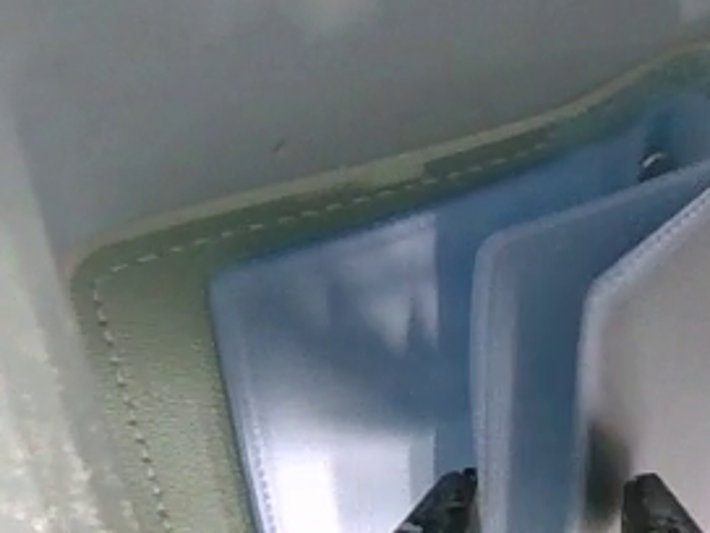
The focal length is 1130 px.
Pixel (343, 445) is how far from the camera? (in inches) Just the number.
6.4
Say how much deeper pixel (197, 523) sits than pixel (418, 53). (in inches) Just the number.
0.9
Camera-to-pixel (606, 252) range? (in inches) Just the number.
5.5
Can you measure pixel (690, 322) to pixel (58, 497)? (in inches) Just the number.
3.4
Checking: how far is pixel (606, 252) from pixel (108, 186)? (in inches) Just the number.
2.3
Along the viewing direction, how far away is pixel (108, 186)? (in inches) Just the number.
5.2
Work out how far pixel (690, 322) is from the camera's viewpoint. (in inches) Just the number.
5.9
